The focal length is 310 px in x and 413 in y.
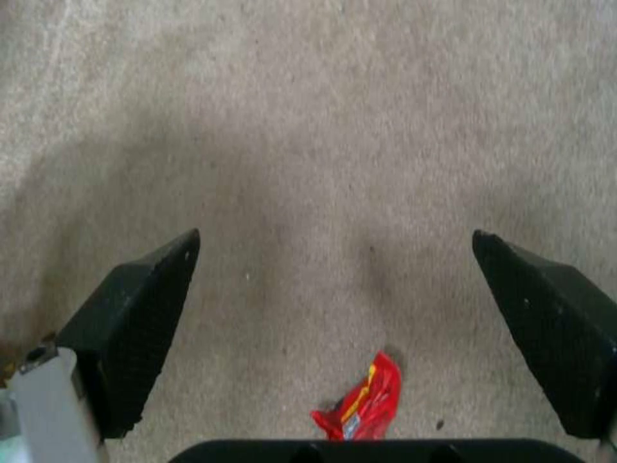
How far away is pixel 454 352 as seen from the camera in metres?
0.208

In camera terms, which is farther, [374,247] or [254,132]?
[254,132]

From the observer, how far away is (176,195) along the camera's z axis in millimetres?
289

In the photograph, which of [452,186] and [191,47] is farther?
[191,47]

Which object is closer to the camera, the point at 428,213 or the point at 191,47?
the point at 428,213

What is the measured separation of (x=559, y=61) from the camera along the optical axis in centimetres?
23.2

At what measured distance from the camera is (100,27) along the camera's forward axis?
0.365 meters

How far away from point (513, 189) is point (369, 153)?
0.342 ft

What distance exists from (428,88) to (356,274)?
0.422 ft

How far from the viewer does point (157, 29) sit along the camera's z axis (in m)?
0.344

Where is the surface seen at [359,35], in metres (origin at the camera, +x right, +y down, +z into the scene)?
(0.046, -0.132, 0.281)

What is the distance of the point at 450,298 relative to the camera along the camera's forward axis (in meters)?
0.215

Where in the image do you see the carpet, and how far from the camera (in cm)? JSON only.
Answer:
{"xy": [308, 128], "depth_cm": 27.2}

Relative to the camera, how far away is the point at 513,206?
218 mm

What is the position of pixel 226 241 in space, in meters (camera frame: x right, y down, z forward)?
(-0.070, 0.007, 0.266)

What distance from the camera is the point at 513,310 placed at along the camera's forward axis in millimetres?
99

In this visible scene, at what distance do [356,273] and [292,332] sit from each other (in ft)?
0.193

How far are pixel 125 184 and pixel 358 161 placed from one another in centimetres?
22.7
